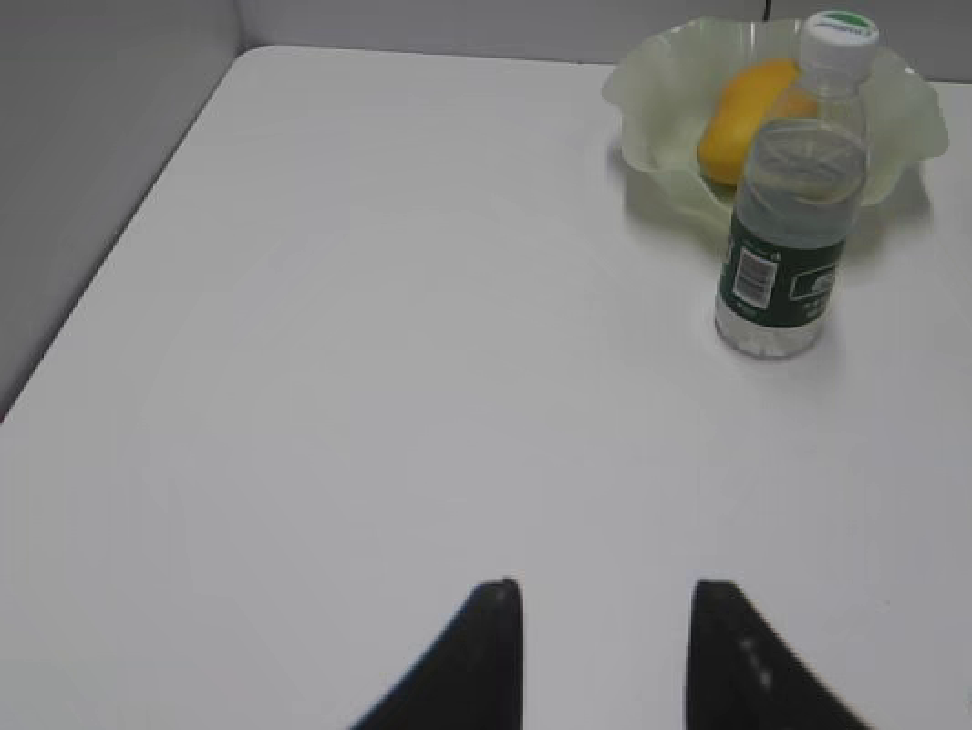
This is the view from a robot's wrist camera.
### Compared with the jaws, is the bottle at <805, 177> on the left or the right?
Right.

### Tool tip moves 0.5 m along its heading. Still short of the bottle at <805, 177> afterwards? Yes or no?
No.

